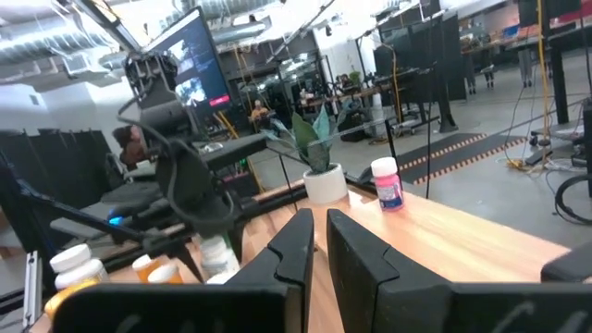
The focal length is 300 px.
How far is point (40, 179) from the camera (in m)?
3.257
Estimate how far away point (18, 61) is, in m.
3.557
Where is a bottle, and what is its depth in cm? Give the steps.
Location: (383, 166)
Edges: (382, 158), (394, 210)
Size in the image = √((394 − 382)² + (210 − 158)²) = 53 px
Real size ≈ 8.5 cm
Distance from the camera = focal length × real size ÷ size in the image = 300 × 8.5 ÷ 53 = 48.1 cm
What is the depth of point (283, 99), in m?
4.931
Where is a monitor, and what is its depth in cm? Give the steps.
Location: (186, 42)
Edges: (170, 26), (228, 106)
Size in the image = √((228 − 170)² + (106 − 26)²) = 99 px
Real size ≈ 36.9 cm
Distance from the camera = focal length × real size ÷ size in the image = 300 × 36.9 ÷ 99 = 111.8 cm
